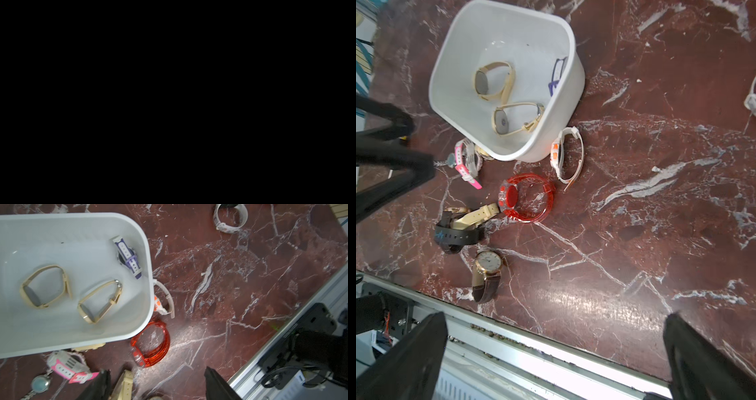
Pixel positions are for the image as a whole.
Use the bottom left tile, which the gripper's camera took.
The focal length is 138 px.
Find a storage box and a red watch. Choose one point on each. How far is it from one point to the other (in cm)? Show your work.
Storage box: at (46, 216), depth ≈ 18.1 cm
Red watch: at (150, 342), depth ≈ 26.2 cm
Offset in the image plane ≈ 22.5 cm
Depth offset = 26.2 - 18.1 = 8.1 cm
Distance = √(offset in the image plane² + depth offset²) = √(22.5² + 8.1²) = 23.9 cm
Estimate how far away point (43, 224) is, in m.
0.192
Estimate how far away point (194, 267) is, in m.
0.275
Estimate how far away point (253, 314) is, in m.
0.294
